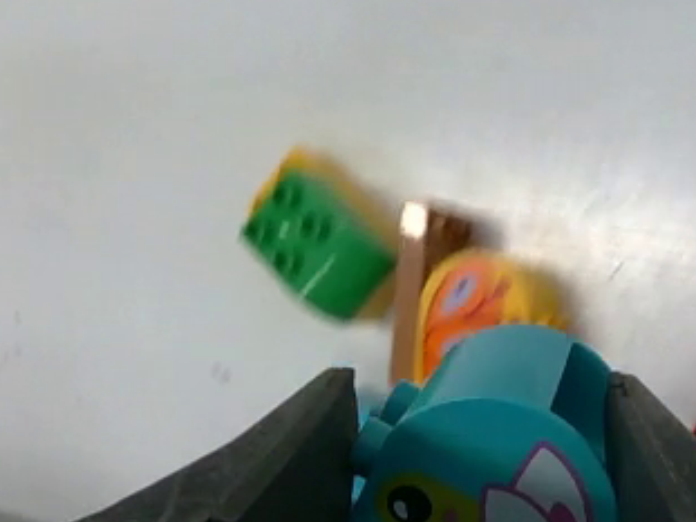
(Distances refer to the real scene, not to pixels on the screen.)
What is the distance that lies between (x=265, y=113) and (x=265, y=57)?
0.023 meters

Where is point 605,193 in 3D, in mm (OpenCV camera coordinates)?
(87, -23, 291)

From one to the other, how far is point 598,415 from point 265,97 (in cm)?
25.5

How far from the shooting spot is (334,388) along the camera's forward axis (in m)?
0.136

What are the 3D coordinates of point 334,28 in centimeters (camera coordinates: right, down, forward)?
(-0.4, -9.1, 35.2)

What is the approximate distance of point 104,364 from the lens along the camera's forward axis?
1.325 feet

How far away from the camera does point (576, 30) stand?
299mm

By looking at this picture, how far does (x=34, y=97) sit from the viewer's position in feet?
1.427

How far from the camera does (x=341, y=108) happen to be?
0.348 meters

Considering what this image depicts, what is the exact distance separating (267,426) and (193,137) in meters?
0.282

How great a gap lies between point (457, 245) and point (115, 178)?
0.568ft

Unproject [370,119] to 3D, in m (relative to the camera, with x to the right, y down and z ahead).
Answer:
(0.009, -0.054, 0.341)

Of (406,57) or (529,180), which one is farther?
(406,57)

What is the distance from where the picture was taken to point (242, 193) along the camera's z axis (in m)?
0.370

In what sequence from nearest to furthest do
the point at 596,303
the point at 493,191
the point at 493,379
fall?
the point at 493,379 < the point at 596,303 < the point at 493,191

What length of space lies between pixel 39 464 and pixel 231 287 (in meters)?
0.131

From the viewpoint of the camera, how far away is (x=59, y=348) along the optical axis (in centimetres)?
41.8

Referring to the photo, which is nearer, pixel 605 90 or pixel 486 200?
pixel 605 90

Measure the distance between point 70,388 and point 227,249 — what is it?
0.103 metres

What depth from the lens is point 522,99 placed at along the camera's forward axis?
0.309 meters

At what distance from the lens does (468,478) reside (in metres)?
0.126

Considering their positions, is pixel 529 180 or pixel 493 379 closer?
pixel 493 379

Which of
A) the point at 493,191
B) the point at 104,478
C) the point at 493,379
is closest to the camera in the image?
the point at 493,379
